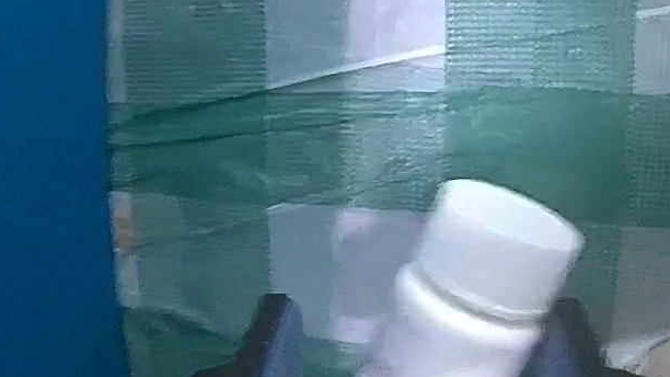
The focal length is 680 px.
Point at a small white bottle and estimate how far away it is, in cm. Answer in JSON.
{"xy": [483, 280], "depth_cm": 10.3}
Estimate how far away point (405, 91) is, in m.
0.126
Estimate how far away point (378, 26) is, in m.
0.125
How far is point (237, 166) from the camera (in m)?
0.135
